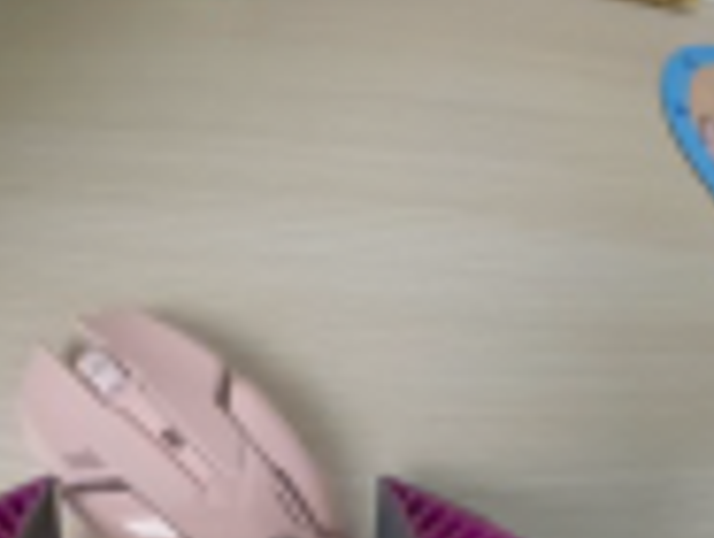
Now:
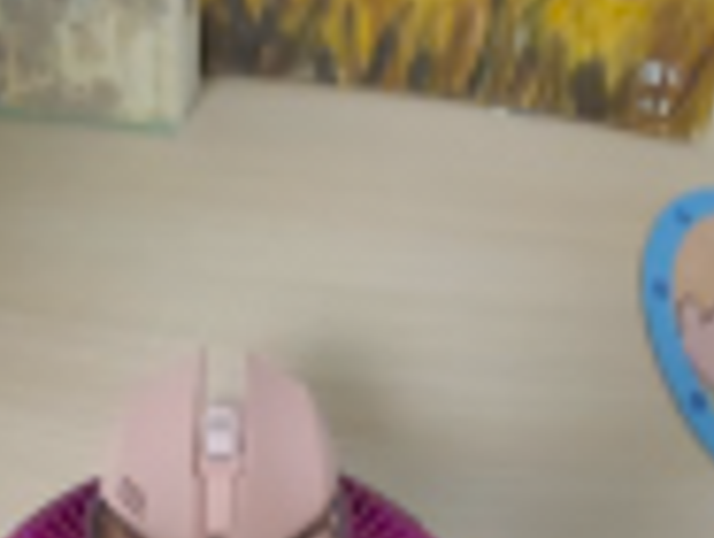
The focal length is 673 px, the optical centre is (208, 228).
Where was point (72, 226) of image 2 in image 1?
[143, 64]
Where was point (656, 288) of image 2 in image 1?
[677, 109]
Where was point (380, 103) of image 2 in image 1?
out of view
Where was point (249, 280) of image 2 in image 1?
[318, 95]
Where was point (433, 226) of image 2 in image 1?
[475, 57]
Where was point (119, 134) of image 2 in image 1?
out of view
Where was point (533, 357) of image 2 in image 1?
[582, 153]
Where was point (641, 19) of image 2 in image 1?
out of view
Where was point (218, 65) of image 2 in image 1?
out of view
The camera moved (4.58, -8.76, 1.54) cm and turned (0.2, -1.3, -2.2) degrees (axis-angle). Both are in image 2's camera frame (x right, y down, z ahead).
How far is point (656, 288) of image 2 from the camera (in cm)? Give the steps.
Match in image 1: (677, 109)
Lens distortion: too large to triangulate
Depth by eye ≈ 29.3 cm
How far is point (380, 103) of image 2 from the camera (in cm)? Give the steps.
Match in image 1: out of view, so can't triangulate
Depth by eye ≈ 39.3 cm
